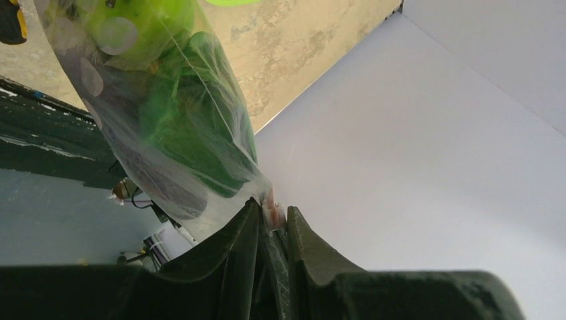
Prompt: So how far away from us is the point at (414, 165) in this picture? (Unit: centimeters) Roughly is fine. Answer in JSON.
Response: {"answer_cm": 78}

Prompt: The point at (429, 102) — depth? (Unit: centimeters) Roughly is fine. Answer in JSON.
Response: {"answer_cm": 81}

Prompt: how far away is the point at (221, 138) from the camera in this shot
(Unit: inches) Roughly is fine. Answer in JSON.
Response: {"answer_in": 6}

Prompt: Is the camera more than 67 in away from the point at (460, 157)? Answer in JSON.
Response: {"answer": false}

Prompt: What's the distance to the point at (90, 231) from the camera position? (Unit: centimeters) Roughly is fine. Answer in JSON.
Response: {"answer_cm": 63}

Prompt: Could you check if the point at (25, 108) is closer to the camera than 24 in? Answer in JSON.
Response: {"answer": true}

